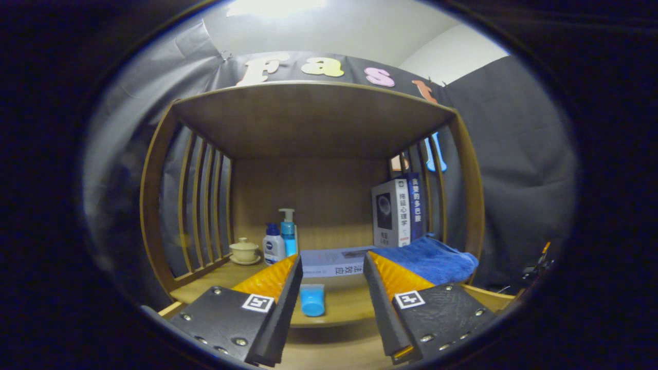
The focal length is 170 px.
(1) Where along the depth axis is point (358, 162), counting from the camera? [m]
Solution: 0.576
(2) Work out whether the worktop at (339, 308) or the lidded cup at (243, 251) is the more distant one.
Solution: lidded cup
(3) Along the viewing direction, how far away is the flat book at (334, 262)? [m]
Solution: 0.357
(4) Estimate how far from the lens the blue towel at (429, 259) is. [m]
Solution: 0.244
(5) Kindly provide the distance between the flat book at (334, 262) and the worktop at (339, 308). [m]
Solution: 0.159
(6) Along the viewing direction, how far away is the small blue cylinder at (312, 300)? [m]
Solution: 0.182
